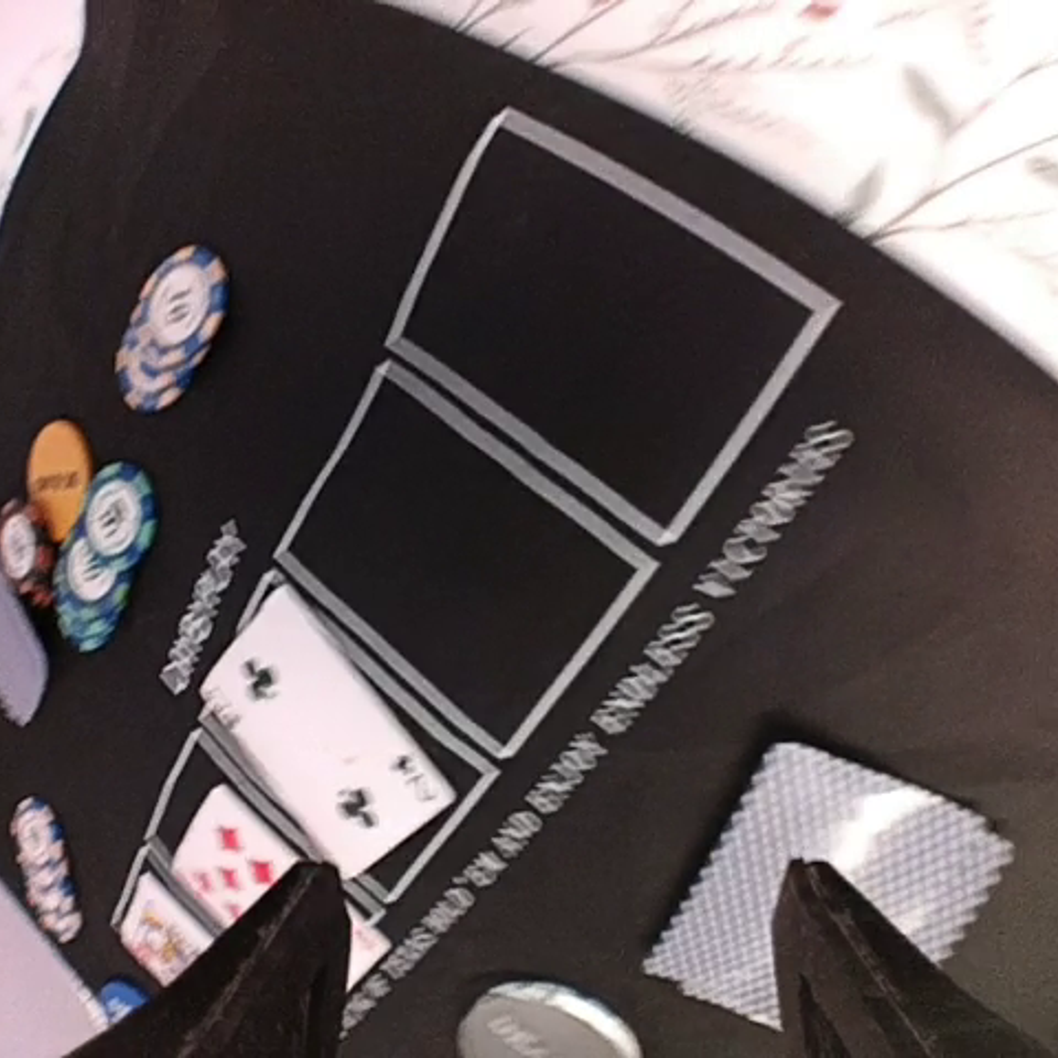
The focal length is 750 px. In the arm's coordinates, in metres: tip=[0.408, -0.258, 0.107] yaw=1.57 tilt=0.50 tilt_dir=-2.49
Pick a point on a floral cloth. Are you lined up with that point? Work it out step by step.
Floral cloth: pixel (1056, 155)
Going straight down, the gripper lands at: (682, 701)
Gap right in the image ≈ 0.101 m
Gap up in the image ≈ 0.142 m
Image right, in the arm's axes = (cos(yaw), sin(yaw)) = (cos(1.57), sin(1.57)) = (0.001, 1.000)
Image up, in the arm's axes = (-sin(yaw), cos(yaw)) = (-1.000, 0.001)
Move = gap right * image right + gap up * image up = 0.101 * (0.001, 1.000) + 0.142 * (-1.000, 0.001) = (-0.142, 0.101) m
Target = tip + move = (0.408, -0.258) + (-0.142, 0.101) = (0.266, -0.157) m
Distance to move = sqrt((-0.142)^2 + 0.101^2) = 0.174 m
Lined up (within 0.02 m)? 0.174 >= 0.02, so no
